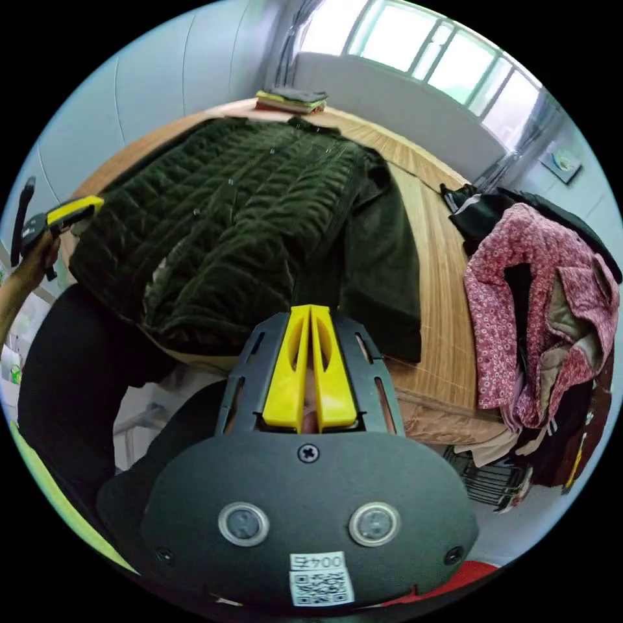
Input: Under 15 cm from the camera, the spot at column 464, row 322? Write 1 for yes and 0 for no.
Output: 0
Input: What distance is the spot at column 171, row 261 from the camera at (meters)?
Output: 0.158 m
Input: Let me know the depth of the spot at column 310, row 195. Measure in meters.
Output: 0.214 m
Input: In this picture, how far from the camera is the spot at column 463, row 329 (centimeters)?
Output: 25.6 cm
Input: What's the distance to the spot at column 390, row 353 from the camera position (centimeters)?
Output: 20.3 cm
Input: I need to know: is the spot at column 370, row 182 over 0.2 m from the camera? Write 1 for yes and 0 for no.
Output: 1
